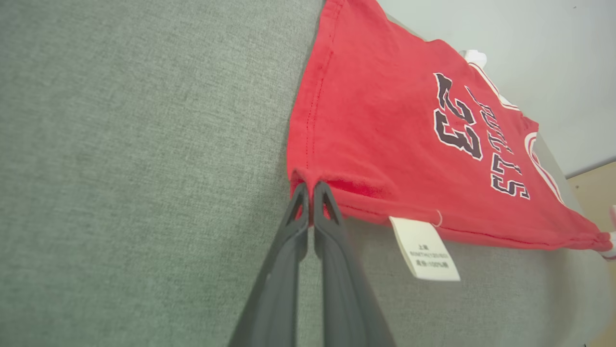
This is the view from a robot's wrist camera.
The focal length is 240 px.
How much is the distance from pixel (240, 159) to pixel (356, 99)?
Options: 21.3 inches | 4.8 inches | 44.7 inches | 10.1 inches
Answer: 4.8 inches
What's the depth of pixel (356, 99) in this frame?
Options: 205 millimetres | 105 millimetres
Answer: 205 millimetres
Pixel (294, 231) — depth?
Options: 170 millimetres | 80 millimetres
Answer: 80 millimetres
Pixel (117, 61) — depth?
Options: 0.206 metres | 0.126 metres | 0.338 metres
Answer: 0.126 metres
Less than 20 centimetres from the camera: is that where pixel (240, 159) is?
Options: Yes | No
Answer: Yes
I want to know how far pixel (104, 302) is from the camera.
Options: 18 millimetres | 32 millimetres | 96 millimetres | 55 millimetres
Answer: 96 millimetres
